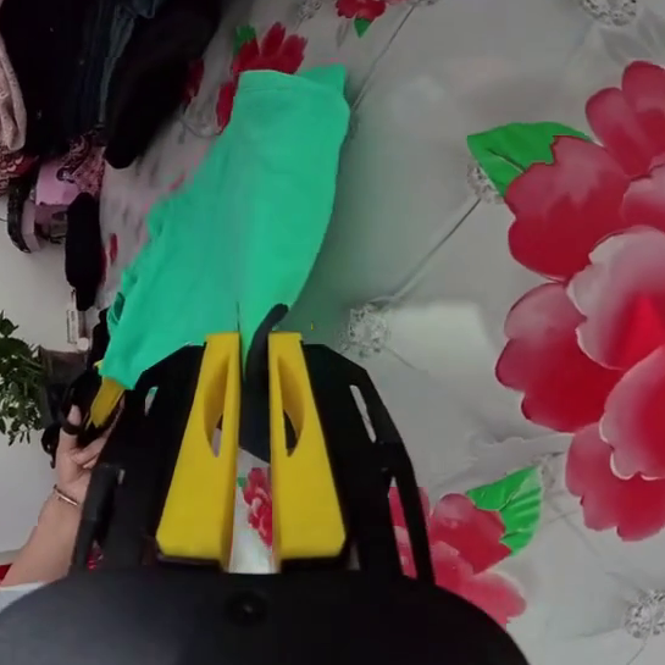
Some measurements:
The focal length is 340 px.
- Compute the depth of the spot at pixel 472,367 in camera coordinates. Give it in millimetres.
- 147 mm, roughly.
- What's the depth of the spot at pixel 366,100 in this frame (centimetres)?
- That's 17.8 cm.
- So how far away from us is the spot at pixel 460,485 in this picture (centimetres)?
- About 14.6 cm from the camera.
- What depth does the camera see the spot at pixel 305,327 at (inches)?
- Depth: 8.6 in.
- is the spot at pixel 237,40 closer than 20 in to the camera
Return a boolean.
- true
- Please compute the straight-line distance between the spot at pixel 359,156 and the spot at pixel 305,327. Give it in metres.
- ~0.107 m
